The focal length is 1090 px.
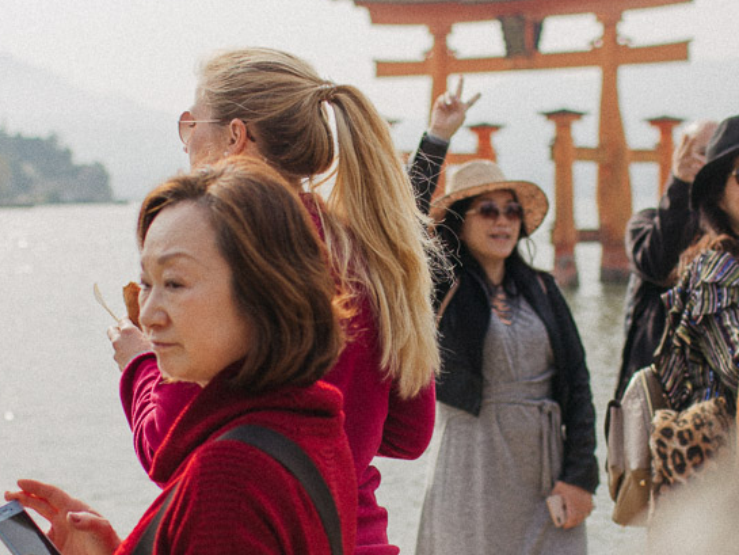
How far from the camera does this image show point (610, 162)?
59.2 feet

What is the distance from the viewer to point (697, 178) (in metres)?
2.68

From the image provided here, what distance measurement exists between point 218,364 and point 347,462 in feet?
0.66

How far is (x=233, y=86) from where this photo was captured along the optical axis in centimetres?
169

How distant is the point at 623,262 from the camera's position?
19.3 m

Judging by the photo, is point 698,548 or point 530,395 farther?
point 530,395

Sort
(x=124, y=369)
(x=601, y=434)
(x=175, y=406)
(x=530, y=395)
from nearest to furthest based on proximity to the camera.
(x=175, y=406)
(x=124, y=369)
(x=530, y=395)
(x=601, y=434)

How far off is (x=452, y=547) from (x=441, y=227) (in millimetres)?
864

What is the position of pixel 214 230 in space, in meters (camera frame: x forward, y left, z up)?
(1.25, 0.18, 0.05)

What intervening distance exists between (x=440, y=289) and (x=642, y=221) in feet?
2.46

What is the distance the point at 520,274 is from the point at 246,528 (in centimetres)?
193

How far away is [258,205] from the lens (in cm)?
127

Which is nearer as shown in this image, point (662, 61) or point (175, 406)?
point (175, 406)

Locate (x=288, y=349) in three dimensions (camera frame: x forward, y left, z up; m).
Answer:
(1.25, 0.09, -0.08)

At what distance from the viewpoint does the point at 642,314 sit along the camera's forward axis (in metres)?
3.09

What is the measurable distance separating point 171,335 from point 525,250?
2.14m

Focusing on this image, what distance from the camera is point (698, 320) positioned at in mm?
2464

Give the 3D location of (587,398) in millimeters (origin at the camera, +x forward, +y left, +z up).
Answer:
(2929, -591, -326)

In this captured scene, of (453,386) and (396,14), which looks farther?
(396,14)

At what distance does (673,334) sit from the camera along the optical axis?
258 centimetres

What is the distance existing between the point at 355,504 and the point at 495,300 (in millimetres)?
1628

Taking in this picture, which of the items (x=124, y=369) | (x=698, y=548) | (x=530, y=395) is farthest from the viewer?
(x=530, y=395)

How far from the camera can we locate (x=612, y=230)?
725 inches
